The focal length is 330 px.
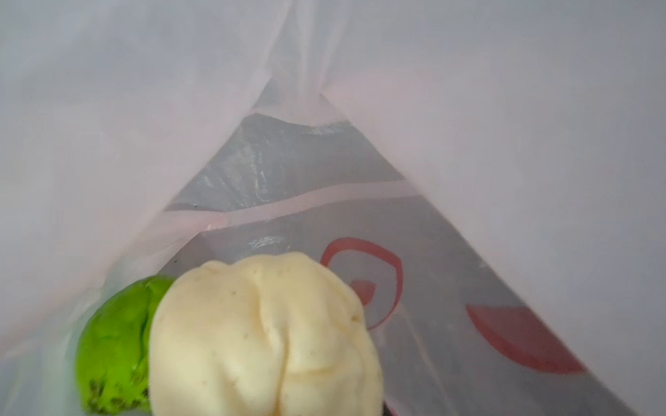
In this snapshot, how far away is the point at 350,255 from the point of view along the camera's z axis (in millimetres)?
195

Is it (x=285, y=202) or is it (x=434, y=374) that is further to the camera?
(x=285, y=202)

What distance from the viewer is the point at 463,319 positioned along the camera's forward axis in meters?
0.175

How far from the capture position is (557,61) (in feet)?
0.701

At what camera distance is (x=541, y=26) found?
0.735 ft

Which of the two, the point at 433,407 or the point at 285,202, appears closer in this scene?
the point at 433,407

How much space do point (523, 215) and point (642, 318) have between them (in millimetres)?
60

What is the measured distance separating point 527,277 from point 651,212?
0.061 metres

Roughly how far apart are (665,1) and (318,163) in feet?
0.671

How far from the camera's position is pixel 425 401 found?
0.543 feet

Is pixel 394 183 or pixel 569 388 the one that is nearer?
pixel 569 388

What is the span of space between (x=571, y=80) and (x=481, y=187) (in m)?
0.076

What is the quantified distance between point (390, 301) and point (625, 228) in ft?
0.371

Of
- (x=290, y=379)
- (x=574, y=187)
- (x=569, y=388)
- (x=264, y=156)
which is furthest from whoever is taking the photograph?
(x=264, y=156)

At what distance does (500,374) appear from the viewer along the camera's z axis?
16.5 centimetres

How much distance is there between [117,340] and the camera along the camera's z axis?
13.0 cm

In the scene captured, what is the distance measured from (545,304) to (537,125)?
92 millimetres

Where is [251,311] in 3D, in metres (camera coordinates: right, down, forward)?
(-0.017, 0.020, 0.066)

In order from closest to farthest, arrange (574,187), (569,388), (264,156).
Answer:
(569,388)
(574,187)
(264,156)

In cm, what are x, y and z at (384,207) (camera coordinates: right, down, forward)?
(2.9, 0.0, 20.1)

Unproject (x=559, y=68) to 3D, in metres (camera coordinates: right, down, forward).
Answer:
(0.126, -0.074, 0.212)

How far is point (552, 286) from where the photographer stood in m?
0.174

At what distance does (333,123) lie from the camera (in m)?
0.228
